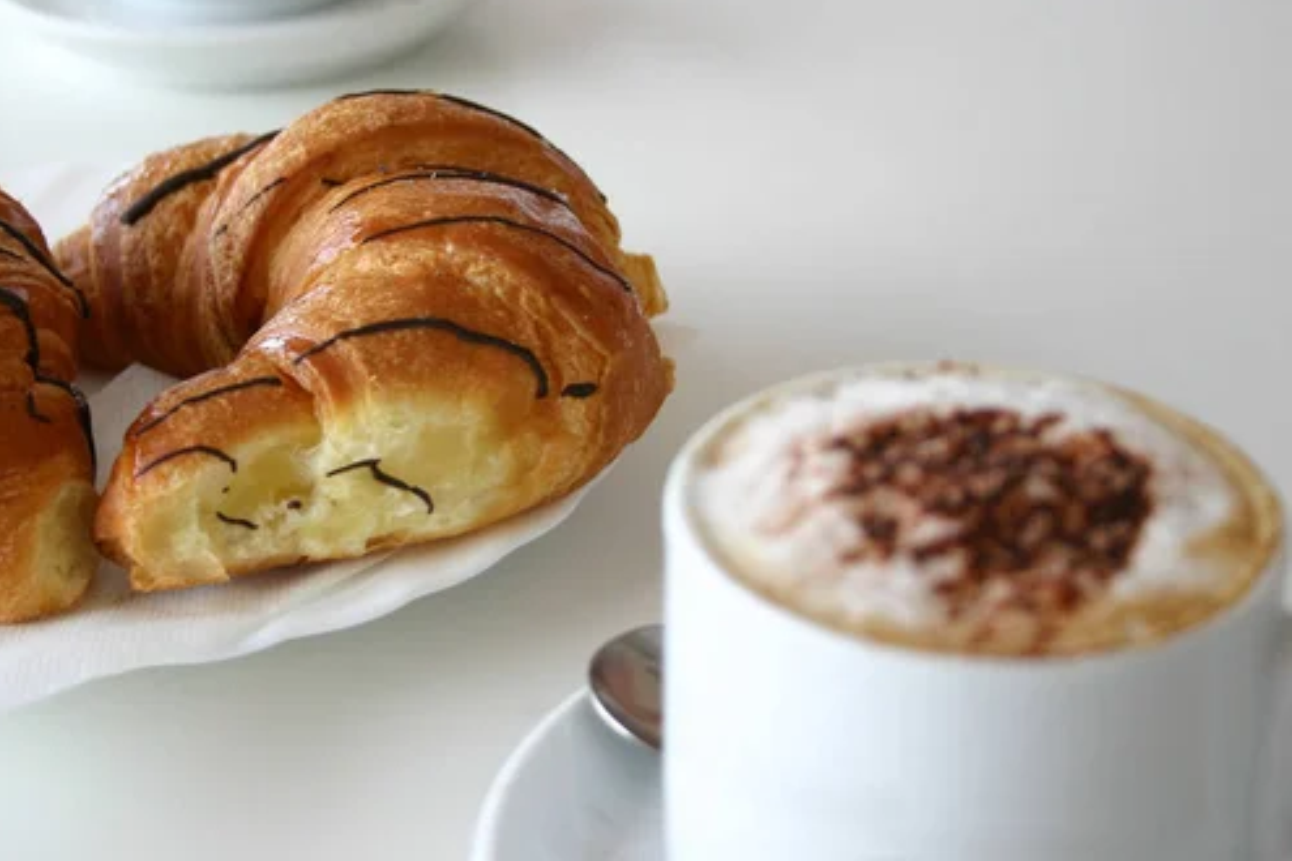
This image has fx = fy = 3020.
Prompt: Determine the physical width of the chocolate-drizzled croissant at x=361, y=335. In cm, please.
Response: 10.6 cm

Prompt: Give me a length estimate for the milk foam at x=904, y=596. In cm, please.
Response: 8.2 cm

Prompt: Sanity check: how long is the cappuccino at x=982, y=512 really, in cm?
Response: 8.8 cm

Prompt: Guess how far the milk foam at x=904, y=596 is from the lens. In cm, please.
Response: 43.5 cm

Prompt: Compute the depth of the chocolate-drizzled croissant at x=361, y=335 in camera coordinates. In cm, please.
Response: 55.6 cm

